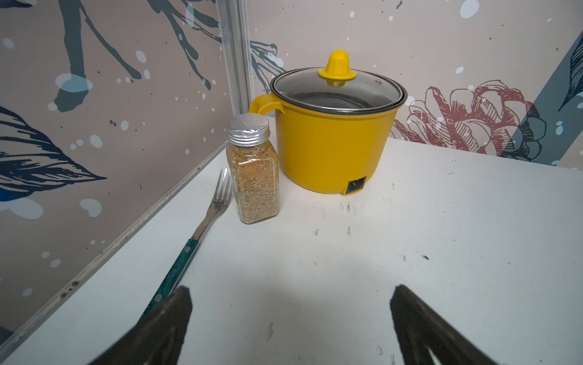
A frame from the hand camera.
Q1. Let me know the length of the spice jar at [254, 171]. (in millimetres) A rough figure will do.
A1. 119 millimeters.

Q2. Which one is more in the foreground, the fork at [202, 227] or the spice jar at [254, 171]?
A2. The spice jar.

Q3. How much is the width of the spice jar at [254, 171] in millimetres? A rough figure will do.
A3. 49 millimeters.

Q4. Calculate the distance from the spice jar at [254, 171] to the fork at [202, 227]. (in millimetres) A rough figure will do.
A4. 101 millimeters.

